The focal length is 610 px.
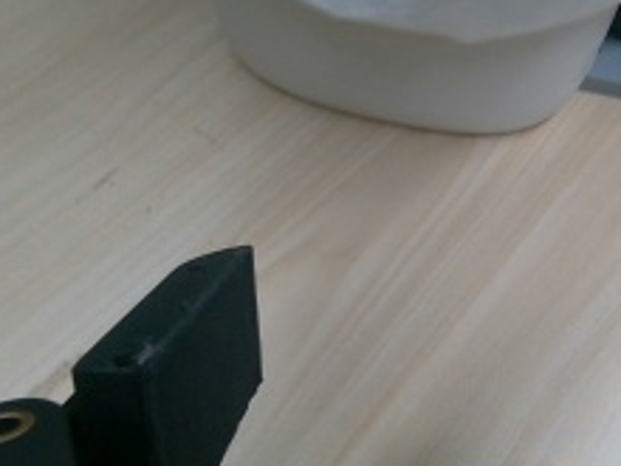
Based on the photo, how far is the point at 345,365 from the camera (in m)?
0.229

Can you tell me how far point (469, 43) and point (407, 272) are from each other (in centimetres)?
9.2

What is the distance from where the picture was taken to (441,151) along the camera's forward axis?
272 millimetres

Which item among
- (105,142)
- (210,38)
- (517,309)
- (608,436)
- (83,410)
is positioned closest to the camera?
(83,410)

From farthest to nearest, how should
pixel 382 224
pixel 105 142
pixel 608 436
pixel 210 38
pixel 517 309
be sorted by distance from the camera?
pixel 210 38
pixel 105 142
pixel 382 224
pixel 517 309
pixel 608 436

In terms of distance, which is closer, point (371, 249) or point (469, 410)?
point (469, 410)

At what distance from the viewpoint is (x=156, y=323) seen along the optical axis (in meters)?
0.078

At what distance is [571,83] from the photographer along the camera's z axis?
0.834 feet

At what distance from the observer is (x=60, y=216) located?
27.6cm

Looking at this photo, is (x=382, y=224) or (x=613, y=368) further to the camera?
(x=382, y=224)

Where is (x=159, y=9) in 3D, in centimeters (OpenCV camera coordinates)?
(-7.5, -11.4, 33.3)

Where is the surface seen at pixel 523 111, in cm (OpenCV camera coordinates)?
(9.3, -5.3, 25.7)

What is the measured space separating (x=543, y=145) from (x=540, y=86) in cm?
3.4

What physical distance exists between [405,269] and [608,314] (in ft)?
0.273

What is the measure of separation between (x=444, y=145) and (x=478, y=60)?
0.051 meters

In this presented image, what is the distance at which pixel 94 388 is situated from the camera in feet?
0.230

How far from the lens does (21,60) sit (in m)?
0.323

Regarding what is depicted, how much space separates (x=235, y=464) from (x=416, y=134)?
0.157m

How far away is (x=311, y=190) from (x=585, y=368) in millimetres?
134

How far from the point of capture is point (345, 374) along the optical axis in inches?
8.96

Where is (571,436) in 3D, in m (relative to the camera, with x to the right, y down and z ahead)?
(0.093, 0.073, 0.205)

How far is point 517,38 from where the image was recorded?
0.218 m

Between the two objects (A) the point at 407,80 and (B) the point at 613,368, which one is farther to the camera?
(A) the point at 407,80
